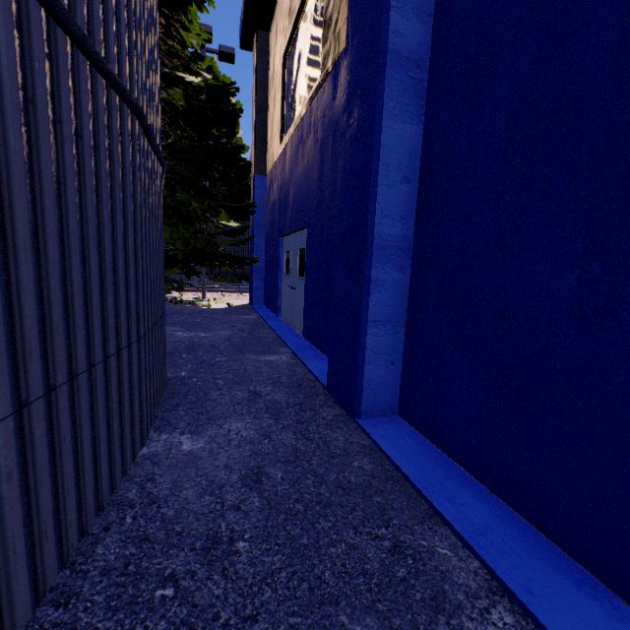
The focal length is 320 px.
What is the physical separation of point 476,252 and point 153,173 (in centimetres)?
314

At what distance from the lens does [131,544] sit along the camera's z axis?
5.96 ft

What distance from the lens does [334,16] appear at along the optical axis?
5367mm

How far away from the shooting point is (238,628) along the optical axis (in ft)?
4.67

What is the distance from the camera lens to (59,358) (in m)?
1.59

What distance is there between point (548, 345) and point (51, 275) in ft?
9.05

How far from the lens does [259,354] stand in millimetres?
5828

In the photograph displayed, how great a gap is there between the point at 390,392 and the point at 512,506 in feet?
4.81

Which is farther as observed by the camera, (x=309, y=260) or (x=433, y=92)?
(x=309, y=260)

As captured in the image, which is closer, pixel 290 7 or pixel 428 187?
pixel 428 187

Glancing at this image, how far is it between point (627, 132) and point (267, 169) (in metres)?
12.0

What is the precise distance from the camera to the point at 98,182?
193 cm

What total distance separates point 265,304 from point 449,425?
1035cm

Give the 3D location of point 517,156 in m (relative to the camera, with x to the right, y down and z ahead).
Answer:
(1.37, -1.08, 2.13)

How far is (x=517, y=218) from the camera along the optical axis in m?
2.13

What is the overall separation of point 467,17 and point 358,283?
7.69 ft

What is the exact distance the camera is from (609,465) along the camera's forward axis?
5.36 feet

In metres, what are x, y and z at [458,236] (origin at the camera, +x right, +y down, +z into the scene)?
(1.20, -0.66, 2.65)

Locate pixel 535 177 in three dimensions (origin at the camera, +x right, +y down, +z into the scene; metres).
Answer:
(1.41, -0.88, 2.01)

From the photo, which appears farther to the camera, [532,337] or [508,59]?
[508,59]

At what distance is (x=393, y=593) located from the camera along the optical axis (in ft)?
5.30

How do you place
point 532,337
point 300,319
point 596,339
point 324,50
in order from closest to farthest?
point 596,339 → point 532,337 → point 324,50 → point 300,319

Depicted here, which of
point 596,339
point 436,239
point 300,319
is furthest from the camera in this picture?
point 300,319
